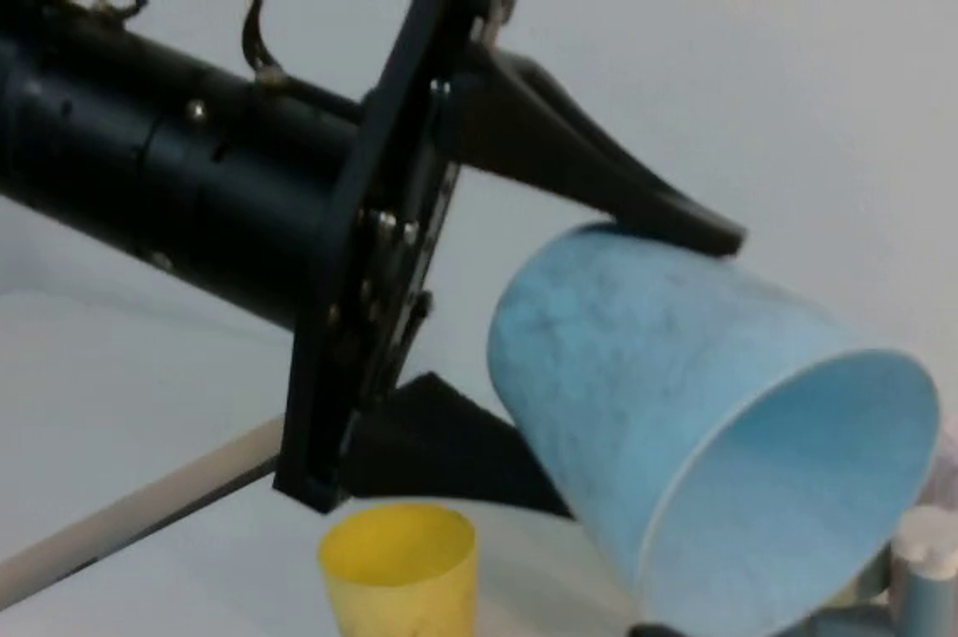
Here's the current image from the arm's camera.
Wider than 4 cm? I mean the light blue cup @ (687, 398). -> yes
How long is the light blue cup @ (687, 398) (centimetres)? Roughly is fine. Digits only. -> 10
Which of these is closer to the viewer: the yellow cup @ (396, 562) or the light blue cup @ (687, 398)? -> light blue cup
